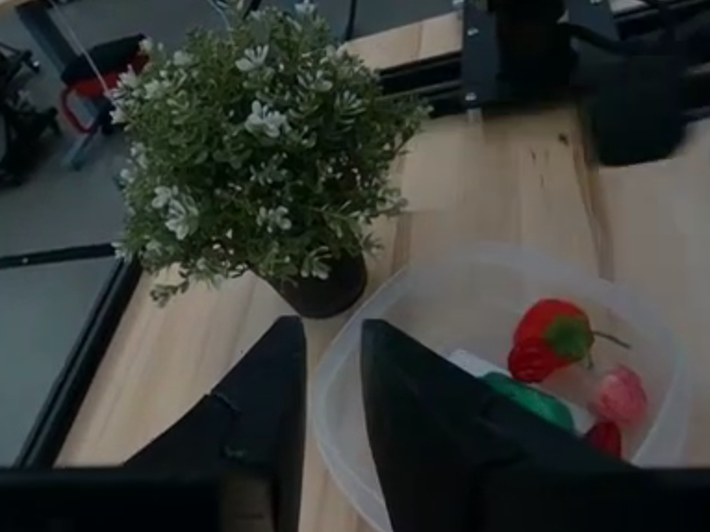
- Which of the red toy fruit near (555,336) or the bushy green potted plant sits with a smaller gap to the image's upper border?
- The bushy green potted plant.
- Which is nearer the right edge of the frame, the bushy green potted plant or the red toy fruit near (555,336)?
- The red toy fruit.
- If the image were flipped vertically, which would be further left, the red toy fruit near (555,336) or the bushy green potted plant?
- The bushy green potted plant.
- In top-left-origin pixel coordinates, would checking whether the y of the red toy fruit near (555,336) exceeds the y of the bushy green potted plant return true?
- Yes.
